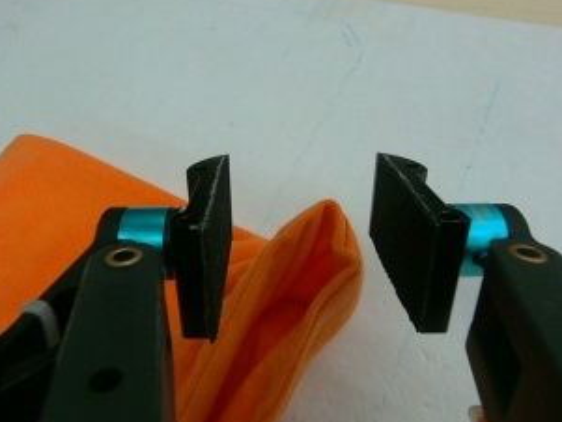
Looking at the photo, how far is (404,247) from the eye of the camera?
0.311ft

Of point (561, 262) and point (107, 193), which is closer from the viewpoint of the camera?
point (561, 262)

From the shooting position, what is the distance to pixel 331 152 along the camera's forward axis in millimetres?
195

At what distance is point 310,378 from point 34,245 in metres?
0.138

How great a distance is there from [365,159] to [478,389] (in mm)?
126

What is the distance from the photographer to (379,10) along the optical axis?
24.4cm

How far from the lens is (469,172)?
0.583 feet

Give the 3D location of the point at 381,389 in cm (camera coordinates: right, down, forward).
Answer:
(3.4, 6.1, 13.8)

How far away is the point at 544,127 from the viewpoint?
0.605ft

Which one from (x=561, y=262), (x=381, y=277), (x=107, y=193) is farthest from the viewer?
(x=107, y=193)

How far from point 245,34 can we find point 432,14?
0.364 ft

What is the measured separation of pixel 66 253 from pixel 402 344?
14.8 cm

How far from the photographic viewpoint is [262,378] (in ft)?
0.434

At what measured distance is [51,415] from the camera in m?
0.046

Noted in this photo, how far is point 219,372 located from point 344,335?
0.048 metres

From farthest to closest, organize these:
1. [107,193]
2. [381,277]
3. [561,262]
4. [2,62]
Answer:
[2,62] > [107,193] > [381,277] > [561,262]

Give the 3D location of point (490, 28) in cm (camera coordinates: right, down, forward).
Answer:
(11.3, -9.9, 22.2)

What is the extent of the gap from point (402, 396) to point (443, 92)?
0.145 metres

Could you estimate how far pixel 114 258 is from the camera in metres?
0.075

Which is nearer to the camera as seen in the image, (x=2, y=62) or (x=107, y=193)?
(x=107, y=193)

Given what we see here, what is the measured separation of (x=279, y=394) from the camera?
0.132 metres

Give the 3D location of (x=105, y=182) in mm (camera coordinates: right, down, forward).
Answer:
(-87, -14, 198)

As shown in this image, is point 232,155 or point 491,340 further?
point 232,155
